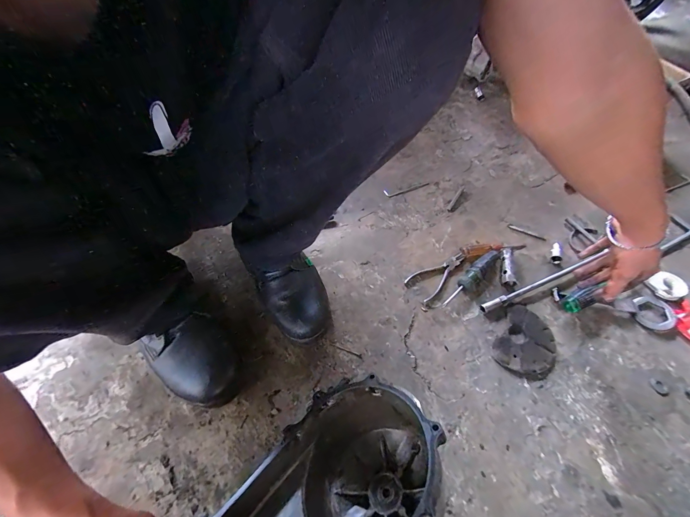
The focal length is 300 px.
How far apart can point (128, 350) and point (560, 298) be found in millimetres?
713

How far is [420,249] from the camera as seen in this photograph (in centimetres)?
58.5

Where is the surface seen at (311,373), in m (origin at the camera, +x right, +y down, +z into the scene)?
(-0.050, 0.173, 0.455)

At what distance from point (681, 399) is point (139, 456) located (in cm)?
77.3

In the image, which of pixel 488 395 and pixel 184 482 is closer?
pixel 184 482

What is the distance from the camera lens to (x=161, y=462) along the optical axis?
0.390 meters

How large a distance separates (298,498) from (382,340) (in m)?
0.230

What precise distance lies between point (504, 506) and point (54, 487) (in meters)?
0.474

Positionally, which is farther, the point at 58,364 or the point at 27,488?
the point at 58,364

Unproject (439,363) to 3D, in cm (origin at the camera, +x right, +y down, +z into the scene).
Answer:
(14.8, 16.5, 47.4)

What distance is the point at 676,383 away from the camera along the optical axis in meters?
0.467

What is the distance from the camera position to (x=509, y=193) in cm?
66.2

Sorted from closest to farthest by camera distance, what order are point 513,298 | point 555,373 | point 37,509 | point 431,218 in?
point 37,509
point 555,373
point 513,298
point 431,218

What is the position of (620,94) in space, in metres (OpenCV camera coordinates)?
(0.184, -0.110, 0.202)

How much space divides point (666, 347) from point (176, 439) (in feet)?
2.486

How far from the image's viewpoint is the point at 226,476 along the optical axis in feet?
1.268

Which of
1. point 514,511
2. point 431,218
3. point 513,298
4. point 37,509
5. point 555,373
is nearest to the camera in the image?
point 37,509

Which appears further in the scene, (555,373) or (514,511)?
(555,373)

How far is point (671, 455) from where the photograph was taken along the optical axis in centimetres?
41.5

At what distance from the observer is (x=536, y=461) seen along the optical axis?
0.408 m

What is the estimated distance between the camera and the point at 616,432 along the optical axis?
429 mm

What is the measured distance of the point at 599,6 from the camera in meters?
0.177

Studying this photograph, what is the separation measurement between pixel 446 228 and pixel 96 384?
2.101 ft
